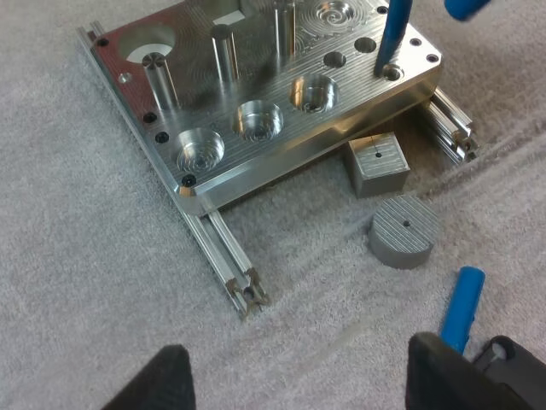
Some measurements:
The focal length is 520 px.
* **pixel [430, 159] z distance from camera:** 17.6 inches
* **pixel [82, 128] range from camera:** 18.5 inches
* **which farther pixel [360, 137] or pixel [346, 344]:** pixel [360, 137]
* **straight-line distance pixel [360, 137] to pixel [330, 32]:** 3.6 inches
